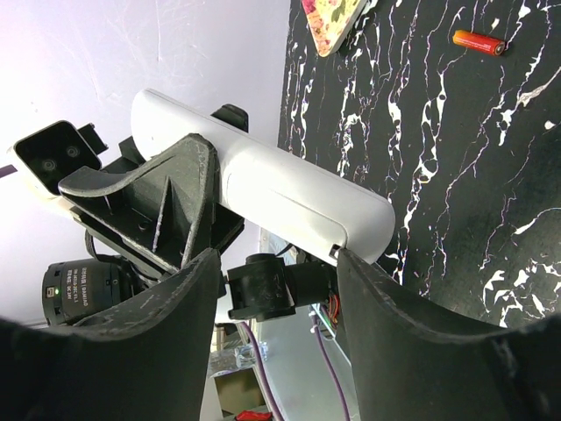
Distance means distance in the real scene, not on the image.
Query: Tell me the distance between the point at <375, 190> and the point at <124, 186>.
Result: 299 mm
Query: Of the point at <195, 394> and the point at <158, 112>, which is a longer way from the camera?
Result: the point at <158, 112>
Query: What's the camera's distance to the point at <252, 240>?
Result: 821 mm
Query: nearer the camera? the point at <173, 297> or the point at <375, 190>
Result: the point at <173, 297>
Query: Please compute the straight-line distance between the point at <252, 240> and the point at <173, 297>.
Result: 732 mm
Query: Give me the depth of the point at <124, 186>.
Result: 181 mm
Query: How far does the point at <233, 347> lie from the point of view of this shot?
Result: 889 mm
